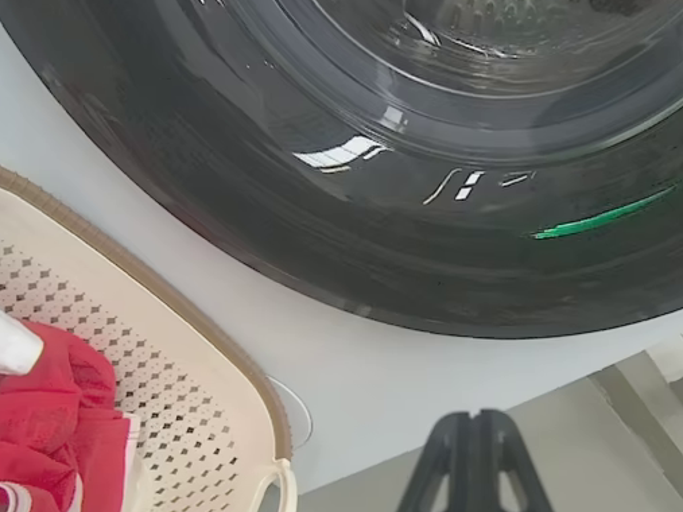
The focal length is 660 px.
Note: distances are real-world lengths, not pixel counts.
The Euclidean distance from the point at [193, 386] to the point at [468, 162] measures 28.5 centimeters.
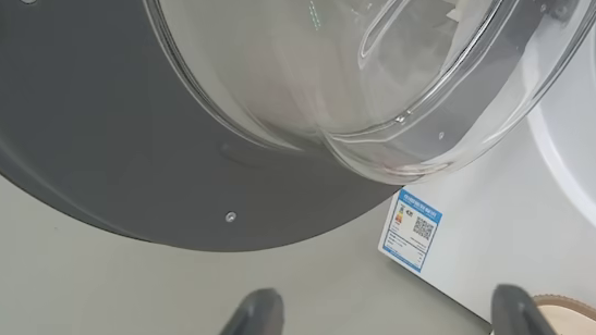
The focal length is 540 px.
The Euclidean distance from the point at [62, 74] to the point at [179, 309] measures 50.4 centimeters.
